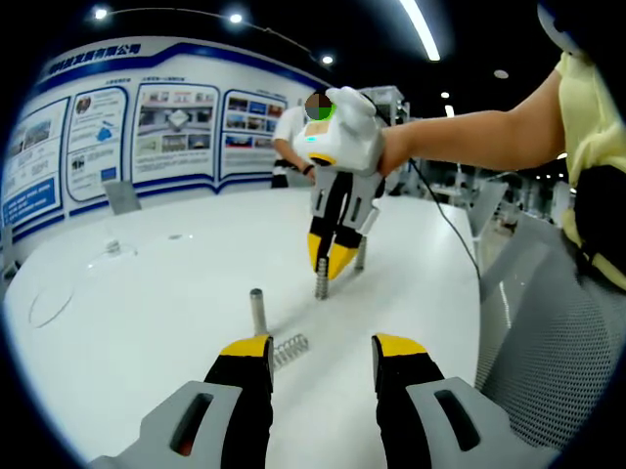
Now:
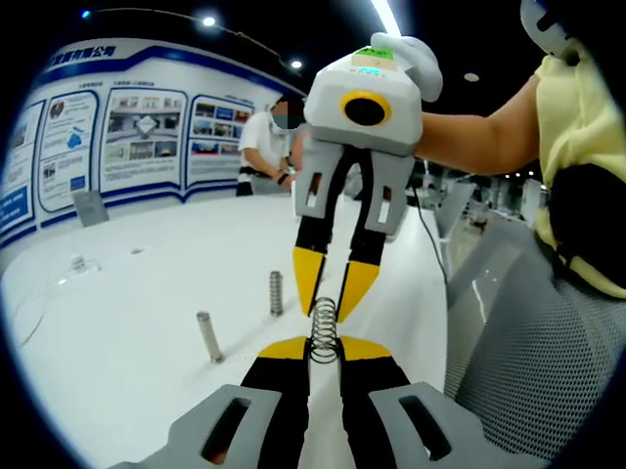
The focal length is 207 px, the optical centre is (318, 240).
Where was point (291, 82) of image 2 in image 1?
[323, 77]
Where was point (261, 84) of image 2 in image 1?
[293, 79]
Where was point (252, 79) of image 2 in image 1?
[284, 74]
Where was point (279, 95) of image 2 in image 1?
[311, 90]
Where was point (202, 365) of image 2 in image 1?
hidden
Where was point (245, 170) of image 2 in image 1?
[281, 163]
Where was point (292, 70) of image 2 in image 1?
[324, 66]
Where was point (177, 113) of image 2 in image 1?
[209, 107]
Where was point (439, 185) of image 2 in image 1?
[471, 184]
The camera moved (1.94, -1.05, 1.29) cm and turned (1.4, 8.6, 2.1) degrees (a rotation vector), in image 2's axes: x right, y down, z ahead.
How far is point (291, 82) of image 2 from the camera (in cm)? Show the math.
Match in image 1: (323, 77)
Lens distortion: too large to triangulate
Depth ≈ 267.0 cm
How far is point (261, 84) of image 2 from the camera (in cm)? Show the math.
Match in image 1: (293, 79)
Lens distortion: too large to triangulate
Depth ≈ 222.6 cm
